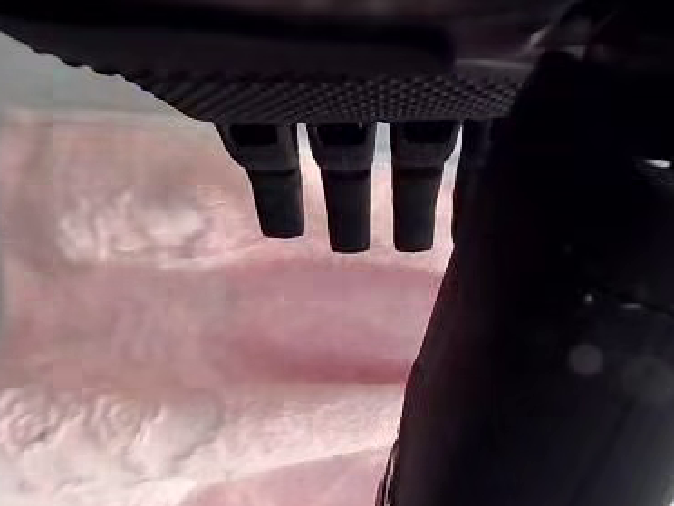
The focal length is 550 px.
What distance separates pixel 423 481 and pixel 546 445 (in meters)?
0.018

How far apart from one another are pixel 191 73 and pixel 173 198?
20.4 cm

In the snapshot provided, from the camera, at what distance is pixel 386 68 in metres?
0.063

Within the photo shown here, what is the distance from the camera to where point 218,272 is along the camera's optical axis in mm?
266

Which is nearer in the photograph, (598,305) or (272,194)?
(598,305)

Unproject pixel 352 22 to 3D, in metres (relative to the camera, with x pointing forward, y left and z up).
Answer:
(0.055, -0.002, 0.022)

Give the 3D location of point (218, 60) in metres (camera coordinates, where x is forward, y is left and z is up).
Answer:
(0.065, 0.013, 0.021)

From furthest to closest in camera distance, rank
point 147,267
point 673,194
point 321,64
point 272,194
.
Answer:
point 147,267 > point 272,194 > point 321,64 > point 673,194

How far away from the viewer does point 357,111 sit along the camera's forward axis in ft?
0.254

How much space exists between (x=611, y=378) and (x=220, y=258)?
0.231 m

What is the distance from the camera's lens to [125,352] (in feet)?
0.871

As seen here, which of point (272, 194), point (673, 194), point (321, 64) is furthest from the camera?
point (272, 194)

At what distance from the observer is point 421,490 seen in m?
0.065

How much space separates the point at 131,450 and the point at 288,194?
0.127 metres

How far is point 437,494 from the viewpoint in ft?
0.206

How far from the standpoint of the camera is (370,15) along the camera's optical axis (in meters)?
0.053

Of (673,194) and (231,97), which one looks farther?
(231,97)

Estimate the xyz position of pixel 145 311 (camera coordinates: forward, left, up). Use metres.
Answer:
(0.269, 0.086, -0.028)

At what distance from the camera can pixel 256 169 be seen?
158 mm

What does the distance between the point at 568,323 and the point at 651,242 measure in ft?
0.035

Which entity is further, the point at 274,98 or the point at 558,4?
the point at 274,98

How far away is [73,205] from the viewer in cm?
27.6

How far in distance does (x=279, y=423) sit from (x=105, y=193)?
131mm
